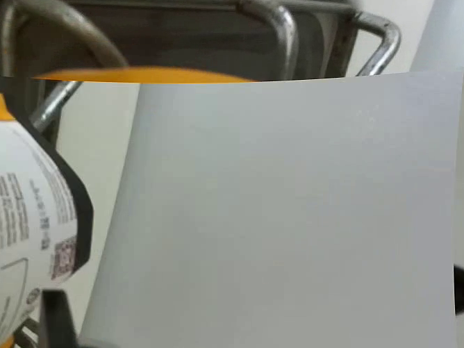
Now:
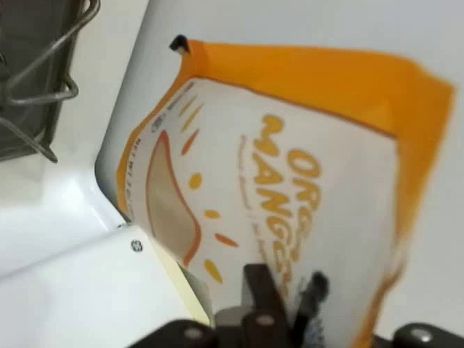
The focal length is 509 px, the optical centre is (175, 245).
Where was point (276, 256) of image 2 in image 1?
moved
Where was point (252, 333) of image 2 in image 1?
on the gripper
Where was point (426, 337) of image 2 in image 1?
on the gripper
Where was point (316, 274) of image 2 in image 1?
moved
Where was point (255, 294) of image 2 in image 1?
on the gripper
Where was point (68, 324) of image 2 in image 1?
out of view
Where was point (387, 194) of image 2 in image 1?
moved
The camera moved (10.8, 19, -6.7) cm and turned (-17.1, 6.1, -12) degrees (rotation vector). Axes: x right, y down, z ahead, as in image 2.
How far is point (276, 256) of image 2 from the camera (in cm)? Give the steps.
In image 1: it moved, so can't triangulate
Depth by eye ≈ 14.6 cm
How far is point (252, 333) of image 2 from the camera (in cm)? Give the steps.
In image 1: it moves with the camera, so can't triangulate
Depth by eye ≈ 12.2 cm
